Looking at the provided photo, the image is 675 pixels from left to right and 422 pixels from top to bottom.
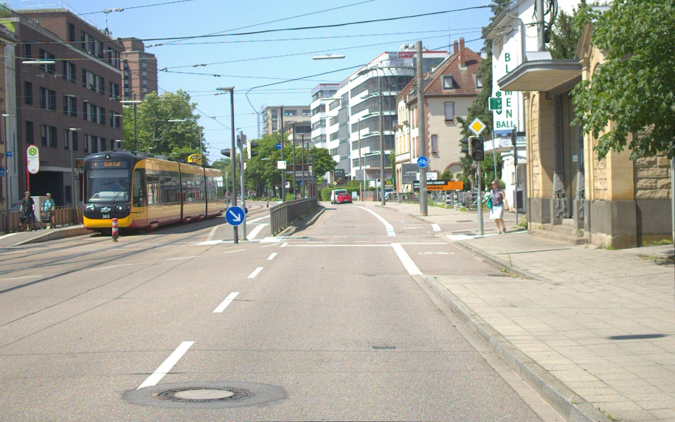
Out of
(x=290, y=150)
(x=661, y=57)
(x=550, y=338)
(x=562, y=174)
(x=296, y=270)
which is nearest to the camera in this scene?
(x=550, y=338)

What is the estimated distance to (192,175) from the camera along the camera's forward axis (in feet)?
204

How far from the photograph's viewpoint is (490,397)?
9078mm

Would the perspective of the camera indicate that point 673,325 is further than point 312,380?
Yes

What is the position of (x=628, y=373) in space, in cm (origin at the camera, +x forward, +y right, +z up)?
(943, 230, -130)

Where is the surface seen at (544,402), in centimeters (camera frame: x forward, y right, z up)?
(895, 155, -145)

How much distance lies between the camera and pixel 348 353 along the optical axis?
11587mm

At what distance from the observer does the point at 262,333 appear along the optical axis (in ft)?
43.0

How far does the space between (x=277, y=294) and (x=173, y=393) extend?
343 inches

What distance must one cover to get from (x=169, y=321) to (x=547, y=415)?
280 inches

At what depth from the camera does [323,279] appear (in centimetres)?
2111

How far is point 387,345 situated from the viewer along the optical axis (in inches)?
482

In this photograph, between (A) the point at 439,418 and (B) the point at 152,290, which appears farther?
(B) the point at 152,290

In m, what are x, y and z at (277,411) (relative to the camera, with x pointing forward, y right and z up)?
(8.60, -0.41, -1.45)

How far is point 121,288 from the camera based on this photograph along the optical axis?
20272 millimetres

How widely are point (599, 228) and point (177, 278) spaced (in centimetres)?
1113

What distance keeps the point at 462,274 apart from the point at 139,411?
14638mm

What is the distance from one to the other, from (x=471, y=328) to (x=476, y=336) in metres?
0.74

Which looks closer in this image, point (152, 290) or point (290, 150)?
point (152, 290)

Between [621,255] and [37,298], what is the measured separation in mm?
11751

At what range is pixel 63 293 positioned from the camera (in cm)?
1965

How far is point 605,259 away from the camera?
23599 millimetres

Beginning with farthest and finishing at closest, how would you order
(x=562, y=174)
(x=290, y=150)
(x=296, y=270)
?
(x=290, y=150) → (x=562, y=174) → (x=296, y=270)
